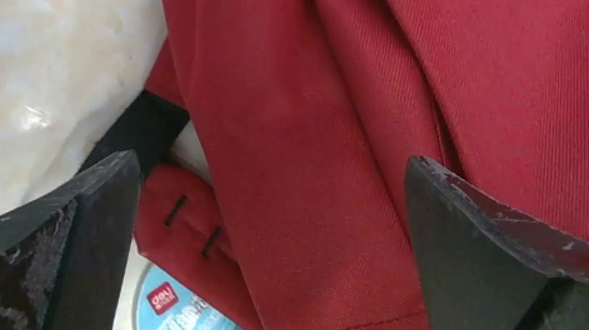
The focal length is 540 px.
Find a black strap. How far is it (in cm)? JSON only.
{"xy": [146, 128], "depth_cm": 23.7}
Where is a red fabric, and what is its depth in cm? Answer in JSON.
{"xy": [440, 3], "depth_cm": 20.2}
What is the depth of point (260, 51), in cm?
20.0
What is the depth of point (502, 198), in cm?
19.9
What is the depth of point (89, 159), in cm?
23.0
